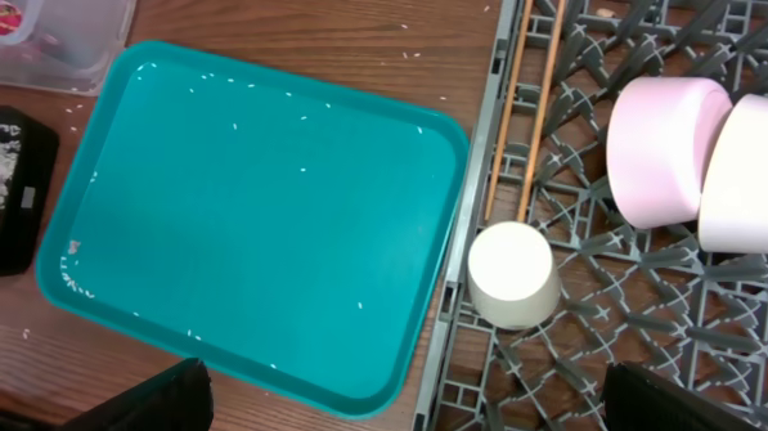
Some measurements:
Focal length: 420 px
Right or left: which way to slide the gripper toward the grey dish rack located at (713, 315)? right
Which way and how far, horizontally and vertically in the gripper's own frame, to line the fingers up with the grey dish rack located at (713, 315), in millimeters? right 265mm and down 147mm
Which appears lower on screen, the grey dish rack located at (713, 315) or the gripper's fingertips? the gripper's fingertips
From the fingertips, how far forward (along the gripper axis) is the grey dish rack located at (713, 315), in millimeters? about 227mm
